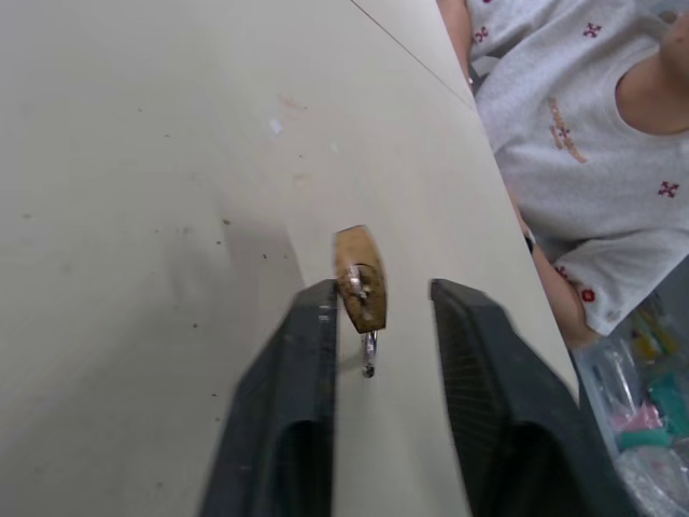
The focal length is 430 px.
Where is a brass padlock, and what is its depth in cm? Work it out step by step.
Pixel: (360, 282)
Opposite edges: (343, 305), (387, 296)
Apparent size = sqrt((387 - 343)^2 + (305 - 296)^2) = 45 px
Physical size ≈ 1.1 cm
Depth = focal length * physical size / apparent size = 430 * 1.1 / 45 = 10.5 cm
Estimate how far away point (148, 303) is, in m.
0.087
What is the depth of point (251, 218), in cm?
11.8
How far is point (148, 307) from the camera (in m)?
0.087
